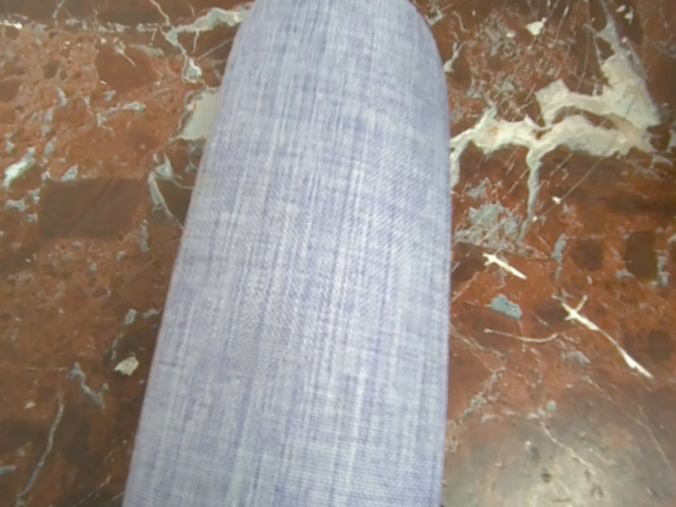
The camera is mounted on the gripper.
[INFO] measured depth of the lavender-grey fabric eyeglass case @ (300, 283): 8 cm
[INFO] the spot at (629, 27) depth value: 17 cm
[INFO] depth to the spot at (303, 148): 9 cm
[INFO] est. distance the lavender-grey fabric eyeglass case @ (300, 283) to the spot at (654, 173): 13 cm
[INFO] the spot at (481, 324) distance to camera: 12 cm
